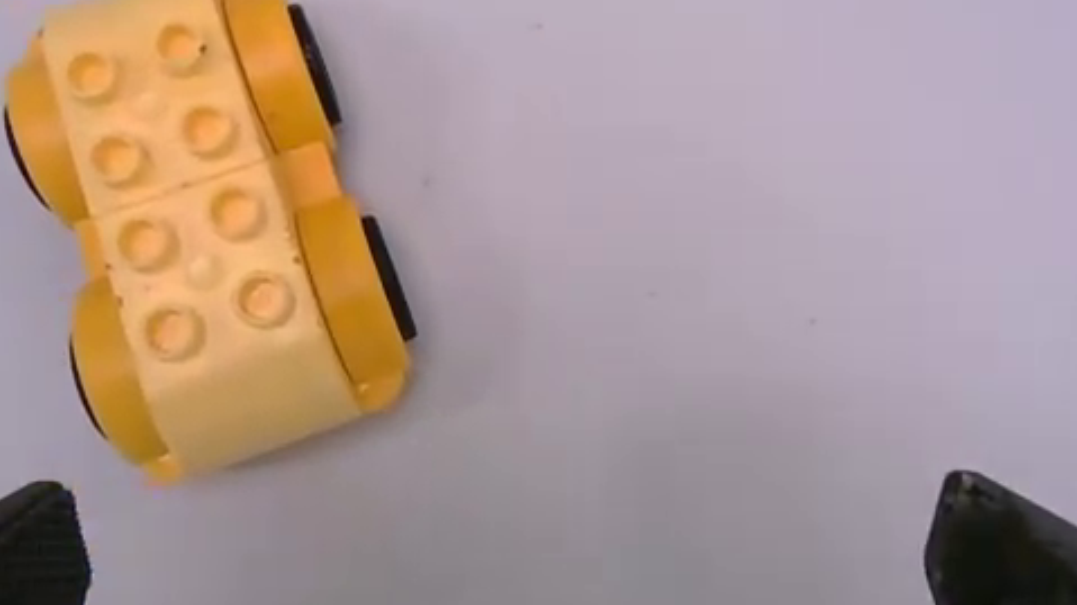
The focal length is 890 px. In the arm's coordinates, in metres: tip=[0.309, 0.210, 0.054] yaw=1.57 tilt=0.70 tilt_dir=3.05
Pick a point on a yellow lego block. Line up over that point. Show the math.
Yellow lego block: at (172, 113)
Going straight down, the gripper lands at: (475, 476)
Offset right in the picture ≈ -0.054 m
Offset up in the picture ≈ 0.065 m
Picture right, in the arm's axes = (cos(yaw), sin(yaw)) = (cos(1.57), sin(1.57)) = (0.001, 1.000)
Picture up, in the arm's axes = (-sin(yaw), cos(yaw)) = (-1.000, 0.001)
Move = offset right × picture right + offset up × picture up = -0.054 × (0.001, 1.000) + 0.065 × (-1.000, 0.001) = (-0.065, -0.054) m
Goal = tip + move = (0.309, 0.210) + (-0.065, -0.054) = (0.244, 0.156) m
Distance to move = √((-0.065)² + (-0.054)²) = 0.085 m
Lined up to begin with (within 0.02 m)? 0.085 ≥ 0.02, so no
